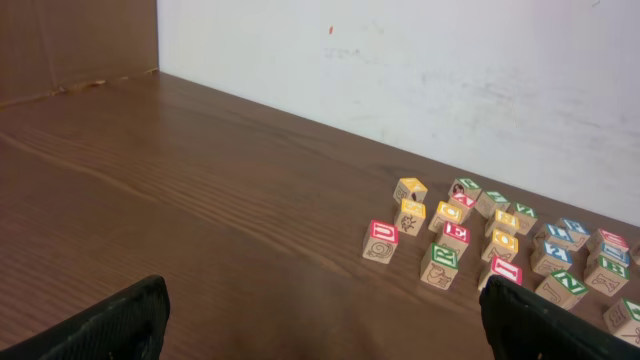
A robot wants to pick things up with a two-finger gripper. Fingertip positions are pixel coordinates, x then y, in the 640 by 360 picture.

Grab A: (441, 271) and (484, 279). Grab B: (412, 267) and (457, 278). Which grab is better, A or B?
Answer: B

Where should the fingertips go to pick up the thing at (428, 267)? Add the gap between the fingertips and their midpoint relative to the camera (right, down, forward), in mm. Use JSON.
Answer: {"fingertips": [[411, 261], [458, 280]], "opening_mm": 51, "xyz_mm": [119, 96, 344]}

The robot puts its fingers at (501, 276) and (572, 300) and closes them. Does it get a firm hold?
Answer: No

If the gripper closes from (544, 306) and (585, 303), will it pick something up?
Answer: Yes

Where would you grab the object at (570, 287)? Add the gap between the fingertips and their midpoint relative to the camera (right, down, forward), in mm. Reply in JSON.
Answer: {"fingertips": [[539, 278], [578, 313]], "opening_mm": 46, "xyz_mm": [258, 126, 352]}

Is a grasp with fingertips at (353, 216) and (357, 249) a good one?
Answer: No

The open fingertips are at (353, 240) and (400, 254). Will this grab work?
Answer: Yes

